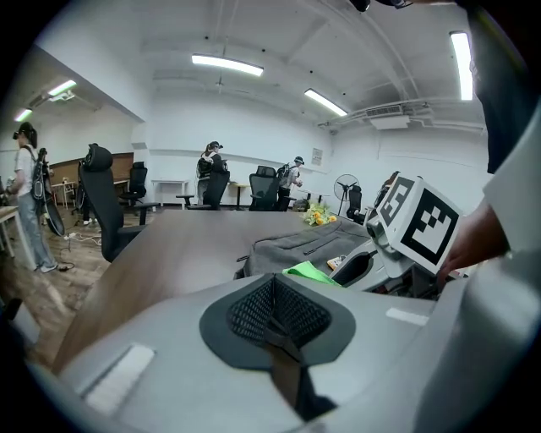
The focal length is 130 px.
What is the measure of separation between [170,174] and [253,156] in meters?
2.184

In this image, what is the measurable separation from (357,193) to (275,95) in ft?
10.649

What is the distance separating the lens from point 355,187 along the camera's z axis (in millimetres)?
2896

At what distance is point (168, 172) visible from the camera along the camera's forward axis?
2550 millimetres

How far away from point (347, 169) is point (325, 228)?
13.951 ft

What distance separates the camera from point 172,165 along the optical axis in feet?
8.357

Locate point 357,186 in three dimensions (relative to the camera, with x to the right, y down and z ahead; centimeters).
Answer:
(220.9, -68.3, 291.0)

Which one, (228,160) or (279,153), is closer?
(228,160)

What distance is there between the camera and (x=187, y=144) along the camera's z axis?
2.538 m

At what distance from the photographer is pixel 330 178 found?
4.334 metres

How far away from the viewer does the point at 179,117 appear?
7.260ft

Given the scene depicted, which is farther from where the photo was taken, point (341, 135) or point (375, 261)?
point (341, 135)

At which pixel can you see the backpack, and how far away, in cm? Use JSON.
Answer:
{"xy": [304, 241], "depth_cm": 36.4}

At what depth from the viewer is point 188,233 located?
15.60 inches

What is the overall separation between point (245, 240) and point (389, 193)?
39.8cm

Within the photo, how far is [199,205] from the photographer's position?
46.78 inches

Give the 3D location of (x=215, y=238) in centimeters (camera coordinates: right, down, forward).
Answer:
(-18.7, 8.5, 40.6)

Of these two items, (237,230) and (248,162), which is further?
(248,162)
